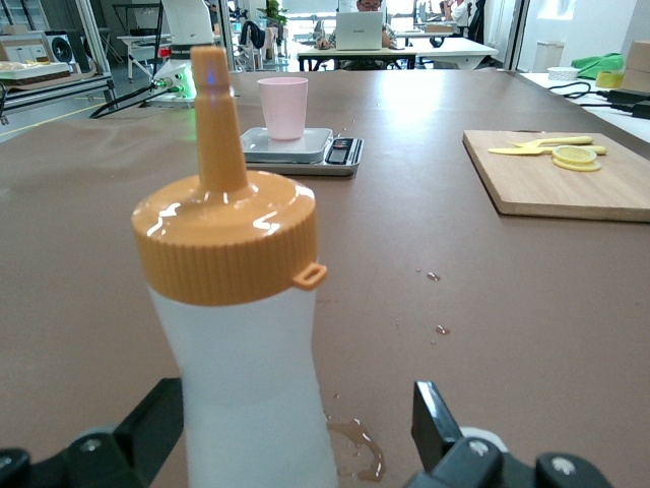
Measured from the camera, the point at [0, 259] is 0.390m away.
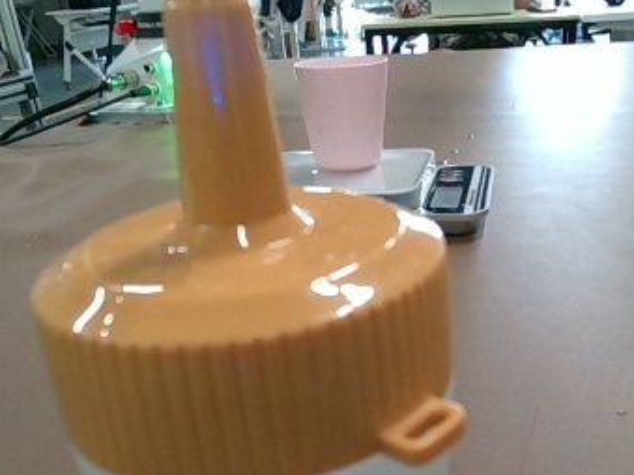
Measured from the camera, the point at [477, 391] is 0.341m away.
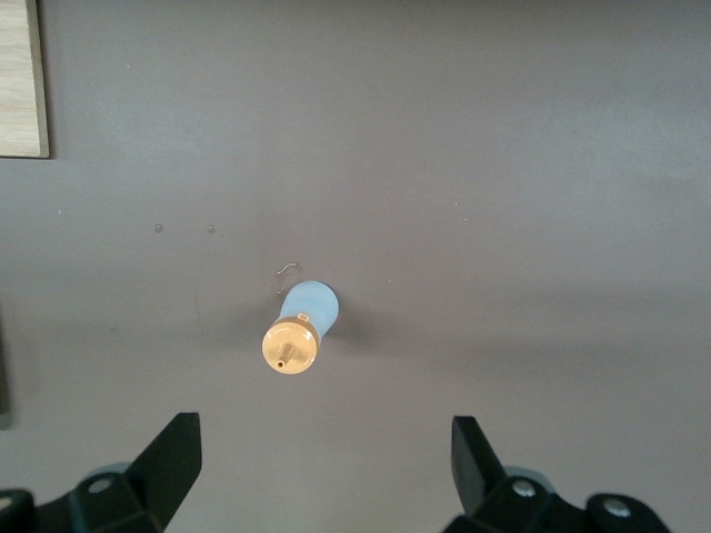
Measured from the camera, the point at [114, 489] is 0.101m away.
